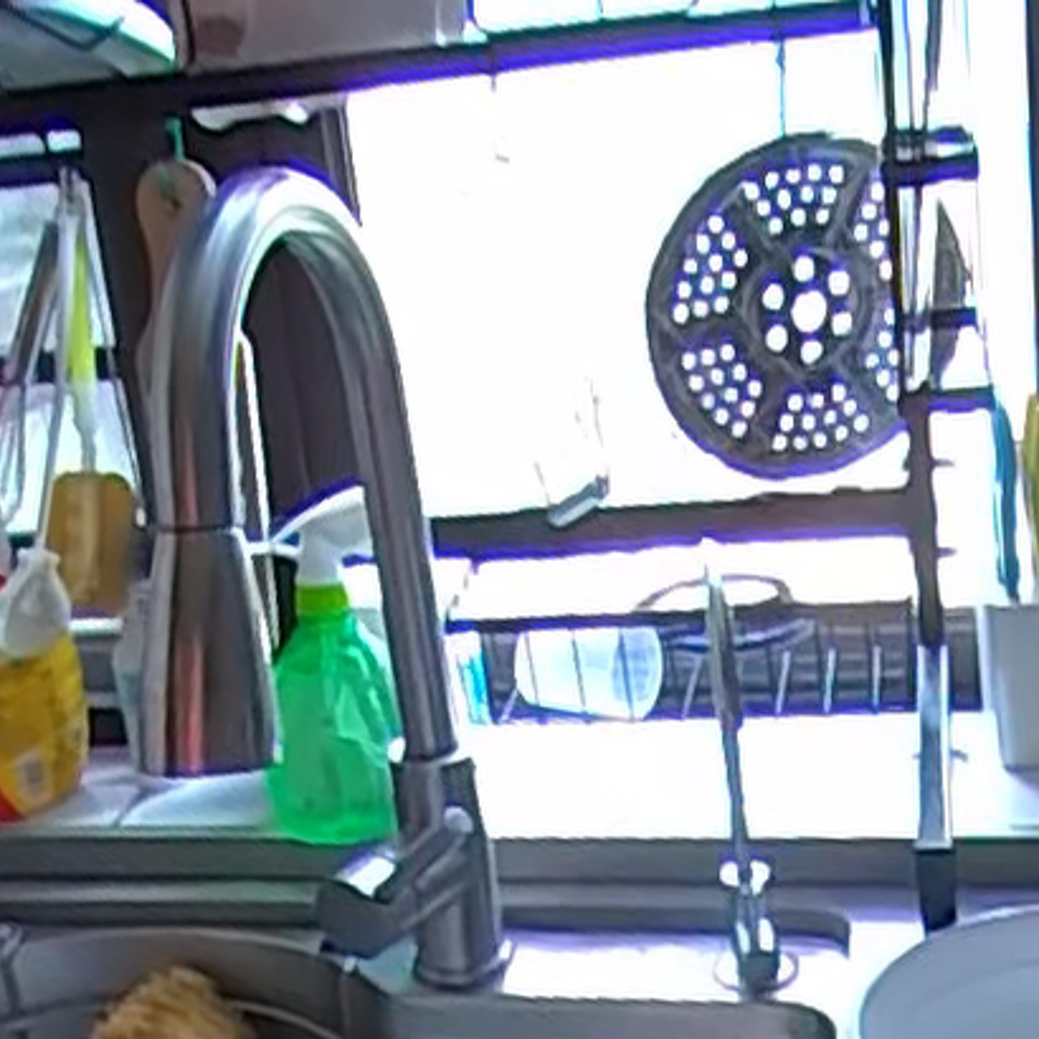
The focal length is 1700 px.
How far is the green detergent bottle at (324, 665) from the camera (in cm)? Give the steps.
Edges: (342, 489), (333, 846)
Physical span ~ 20.5 cm
Apparent span = sqrt((342 - 333)**2 + (846 - 489)**2) = 357 px
Depth = focal length * physical span / apparent span = 1700 * 20.5 / 357 = 97.6 cm
